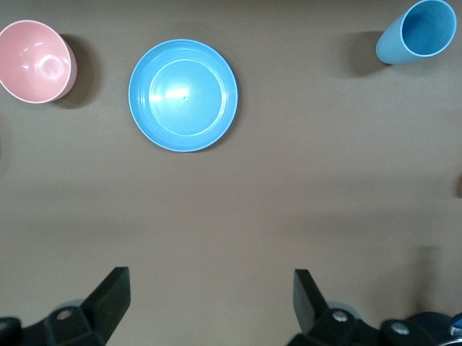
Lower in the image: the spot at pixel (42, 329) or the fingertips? the spot at pixel (42, 329)
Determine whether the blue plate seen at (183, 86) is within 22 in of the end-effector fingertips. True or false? true
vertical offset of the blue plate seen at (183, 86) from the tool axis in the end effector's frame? up: 7.1 in
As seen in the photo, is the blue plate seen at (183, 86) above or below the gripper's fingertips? above
